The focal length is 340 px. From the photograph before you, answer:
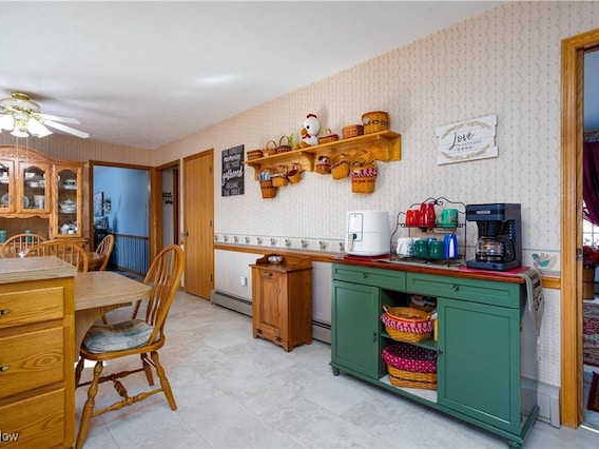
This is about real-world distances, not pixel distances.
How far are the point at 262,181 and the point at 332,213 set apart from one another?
0.99 m

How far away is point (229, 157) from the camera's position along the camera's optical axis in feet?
13.9

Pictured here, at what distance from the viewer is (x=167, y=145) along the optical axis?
5.58m

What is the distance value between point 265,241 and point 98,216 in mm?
6700

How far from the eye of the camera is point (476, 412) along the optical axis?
5.71 feet

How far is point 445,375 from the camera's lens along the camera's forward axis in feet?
6.09

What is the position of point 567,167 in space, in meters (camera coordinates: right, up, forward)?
(1.46, 0.31, 1.83)

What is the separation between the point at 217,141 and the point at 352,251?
2852mm

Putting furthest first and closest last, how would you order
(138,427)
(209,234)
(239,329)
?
(209,234) > (239,329) > (138,427)

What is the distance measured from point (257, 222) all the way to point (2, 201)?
3.25 metres

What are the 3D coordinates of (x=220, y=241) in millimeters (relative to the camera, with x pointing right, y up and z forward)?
(-1046, -233, 4454)

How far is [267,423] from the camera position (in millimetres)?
1869

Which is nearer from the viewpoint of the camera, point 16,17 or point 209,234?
point 16,17

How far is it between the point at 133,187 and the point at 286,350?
18.3ft

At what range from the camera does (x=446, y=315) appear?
6.12 ft

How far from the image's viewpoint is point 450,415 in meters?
1.92

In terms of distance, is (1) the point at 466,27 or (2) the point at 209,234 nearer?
(1) the point at 466,27

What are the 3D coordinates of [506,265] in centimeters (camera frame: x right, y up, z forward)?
(107, -21, 175)

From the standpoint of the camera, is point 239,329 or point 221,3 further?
point 239,329

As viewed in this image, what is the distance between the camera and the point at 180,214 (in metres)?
5.34

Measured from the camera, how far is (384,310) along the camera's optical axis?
2207 millimetres

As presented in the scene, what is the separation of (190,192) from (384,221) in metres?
3.54

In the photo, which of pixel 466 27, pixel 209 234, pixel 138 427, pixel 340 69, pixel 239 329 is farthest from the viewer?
pixel 209 234
